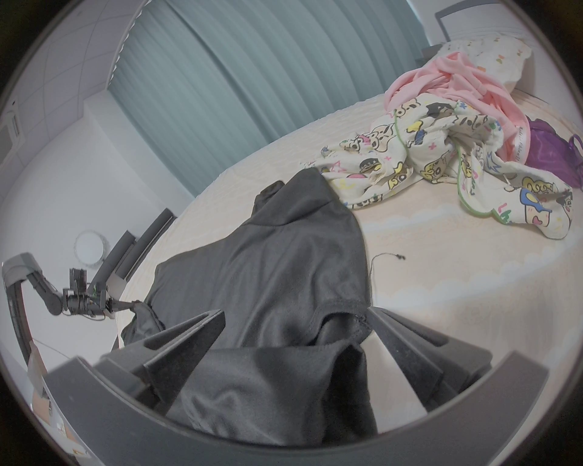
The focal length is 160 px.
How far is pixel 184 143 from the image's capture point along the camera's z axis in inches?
62.23

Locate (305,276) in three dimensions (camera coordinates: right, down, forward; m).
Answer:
(0.012, 0.040, 0.142)

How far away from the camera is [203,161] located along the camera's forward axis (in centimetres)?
176.1

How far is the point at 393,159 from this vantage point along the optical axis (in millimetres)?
144

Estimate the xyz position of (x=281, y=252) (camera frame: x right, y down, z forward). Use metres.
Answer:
(-0.012, 0.022, 0.177)

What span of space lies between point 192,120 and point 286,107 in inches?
43.04

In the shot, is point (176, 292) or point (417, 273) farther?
point (176, 292)

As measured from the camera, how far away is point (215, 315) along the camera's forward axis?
8.1cm

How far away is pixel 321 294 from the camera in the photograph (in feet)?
0.376

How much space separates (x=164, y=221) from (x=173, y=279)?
2245 millimetres

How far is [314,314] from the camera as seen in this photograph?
0.105 m

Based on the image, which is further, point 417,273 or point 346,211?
point 346,211

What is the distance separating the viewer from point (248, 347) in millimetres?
114

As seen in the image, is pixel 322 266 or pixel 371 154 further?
pixel 371 154

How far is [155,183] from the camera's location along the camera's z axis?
1787mm

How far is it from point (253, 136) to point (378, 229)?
164.3cm

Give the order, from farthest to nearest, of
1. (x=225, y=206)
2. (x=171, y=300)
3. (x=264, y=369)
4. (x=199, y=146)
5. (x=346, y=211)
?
(x=199, y=146)
(x=225, y=206)
(x=171, y=300)
(x=346, y=211)
(x=264, y=369)

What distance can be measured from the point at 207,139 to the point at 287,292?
201.9cm

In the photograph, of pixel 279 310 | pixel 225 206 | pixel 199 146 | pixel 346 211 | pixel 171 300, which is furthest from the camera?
pixel 199 146

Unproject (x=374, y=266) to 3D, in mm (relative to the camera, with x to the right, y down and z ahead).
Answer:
(69, 28, 121)

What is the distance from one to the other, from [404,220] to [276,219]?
155mm

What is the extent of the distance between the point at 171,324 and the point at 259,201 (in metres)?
0.260

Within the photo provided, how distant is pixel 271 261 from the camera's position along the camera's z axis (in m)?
0.177
